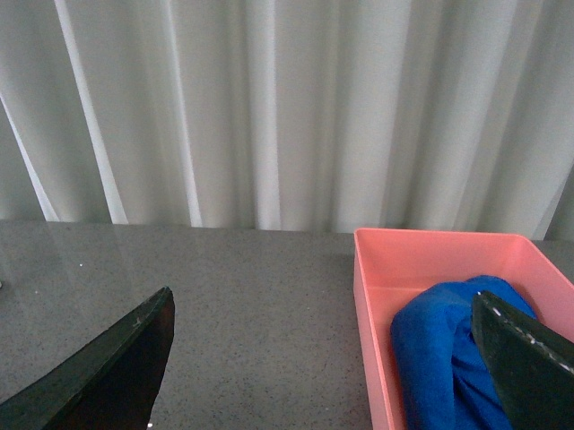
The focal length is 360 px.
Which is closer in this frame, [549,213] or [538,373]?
[538,373]

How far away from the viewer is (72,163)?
2.318 ft

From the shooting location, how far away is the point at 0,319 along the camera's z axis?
503mm

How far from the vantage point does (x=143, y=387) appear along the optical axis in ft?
0.273

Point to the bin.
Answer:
(369, 305)

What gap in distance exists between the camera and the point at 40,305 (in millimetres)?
526

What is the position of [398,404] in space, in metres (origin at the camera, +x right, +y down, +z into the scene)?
(0.122, 0.202, 0.385)

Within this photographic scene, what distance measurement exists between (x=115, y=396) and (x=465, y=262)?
54.4 cm

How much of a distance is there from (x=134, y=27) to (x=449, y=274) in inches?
25.10

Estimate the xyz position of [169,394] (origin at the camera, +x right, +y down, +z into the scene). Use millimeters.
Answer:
(-132, 198, 400)

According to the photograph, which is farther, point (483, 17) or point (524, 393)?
point (483, 17)

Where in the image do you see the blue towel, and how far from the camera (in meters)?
(439,350), 0.355 meters

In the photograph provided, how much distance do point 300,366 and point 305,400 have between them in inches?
1.75

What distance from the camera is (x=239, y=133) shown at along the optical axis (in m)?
0.659

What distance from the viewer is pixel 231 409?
0.384 metres

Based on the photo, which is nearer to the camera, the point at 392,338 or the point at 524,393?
the point at 524,393

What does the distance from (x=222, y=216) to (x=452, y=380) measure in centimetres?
51.1

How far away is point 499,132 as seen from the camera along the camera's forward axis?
61.6 centimetres

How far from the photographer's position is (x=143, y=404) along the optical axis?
0.277 feet
